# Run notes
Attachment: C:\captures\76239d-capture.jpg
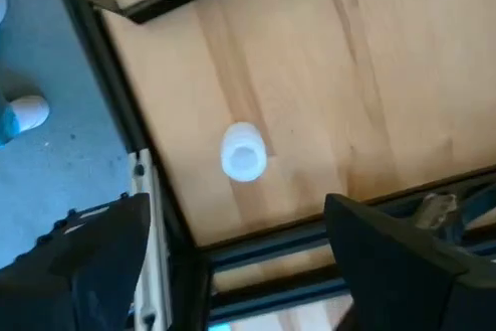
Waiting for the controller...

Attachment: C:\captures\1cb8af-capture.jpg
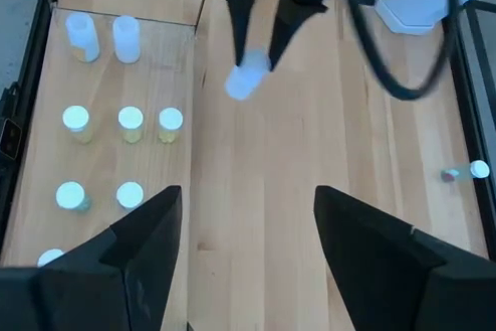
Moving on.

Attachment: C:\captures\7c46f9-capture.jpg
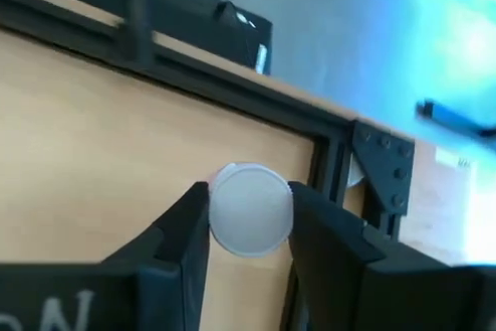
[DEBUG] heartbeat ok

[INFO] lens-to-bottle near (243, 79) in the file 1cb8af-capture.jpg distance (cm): 33.9
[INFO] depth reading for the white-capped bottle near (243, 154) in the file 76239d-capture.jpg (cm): 22.0
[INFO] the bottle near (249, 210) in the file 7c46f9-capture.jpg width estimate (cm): 2.5
